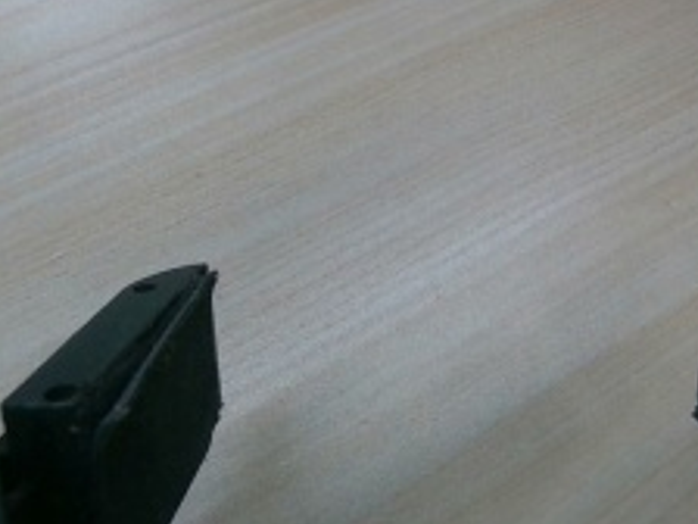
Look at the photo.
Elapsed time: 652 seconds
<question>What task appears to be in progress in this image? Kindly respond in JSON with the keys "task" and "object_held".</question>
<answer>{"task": "unclear; no manipulation is visible", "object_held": null}</answer>
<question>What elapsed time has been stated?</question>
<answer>652 seconds</answer>
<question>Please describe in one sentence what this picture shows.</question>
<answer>The picture shows a pale woodgrain surface seen from close range, with a dark gripper finger at the lower left and a tiny part of something dark at the right edge.</answer>
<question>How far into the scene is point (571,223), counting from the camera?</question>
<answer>5.6 inches</answer>
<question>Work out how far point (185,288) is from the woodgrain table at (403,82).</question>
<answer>3.6 inches</answer>
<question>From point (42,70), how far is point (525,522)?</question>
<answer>5.6 inches</answer>
